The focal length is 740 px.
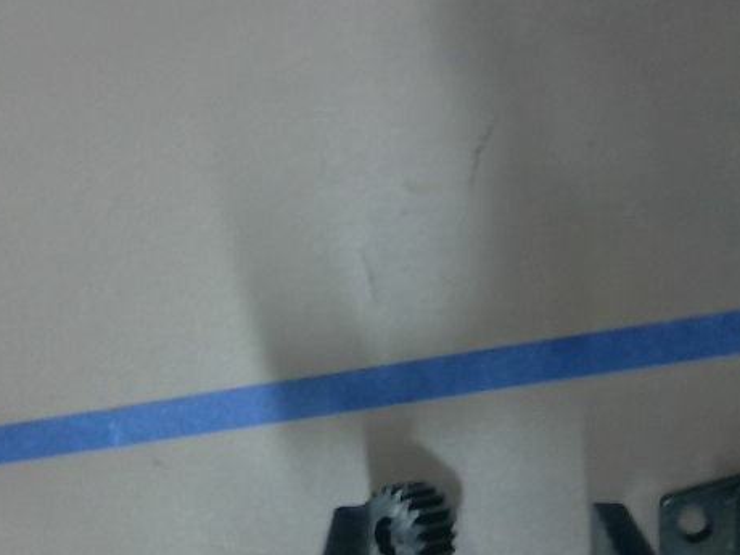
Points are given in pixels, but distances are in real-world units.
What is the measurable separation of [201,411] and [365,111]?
3.20 inches

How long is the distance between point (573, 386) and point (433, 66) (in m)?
0.08

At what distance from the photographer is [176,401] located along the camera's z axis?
0.18m

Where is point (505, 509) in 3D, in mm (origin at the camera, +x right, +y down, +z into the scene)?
(32, 55, 175)

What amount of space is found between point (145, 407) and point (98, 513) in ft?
0.10

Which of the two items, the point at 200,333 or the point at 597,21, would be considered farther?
the point at 200,333

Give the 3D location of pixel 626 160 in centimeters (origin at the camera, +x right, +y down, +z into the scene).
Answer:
(5.6, -2.6, 16.0)

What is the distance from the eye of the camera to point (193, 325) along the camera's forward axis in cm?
18.0

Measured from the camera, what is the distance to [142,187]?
0.582 feet

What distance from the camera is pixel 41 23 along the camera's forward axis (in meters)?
0.18

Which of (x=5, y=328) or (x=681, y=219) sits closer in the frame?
(x=681, y=219)

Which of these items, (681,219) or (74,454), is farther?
(74,454)

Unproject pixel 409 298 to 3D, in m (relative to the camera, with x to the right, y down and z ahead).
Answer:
(0.009, 0.005, 0.172)

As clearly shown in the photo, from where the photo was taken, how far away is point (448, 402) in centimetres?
17.4

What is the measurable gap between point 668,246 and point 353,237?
7.1 cm

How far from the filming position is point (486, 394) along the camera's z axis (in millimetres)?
172

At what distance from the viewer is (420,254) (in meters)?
0.17

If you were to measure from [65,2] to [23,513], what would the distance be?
12.5 cm

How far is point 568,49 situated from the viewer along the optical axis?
0.521 feet

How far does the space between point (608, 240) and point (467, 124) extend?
4.1 centimetres

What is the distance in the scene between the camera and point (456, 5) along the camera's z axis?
6.34 inches
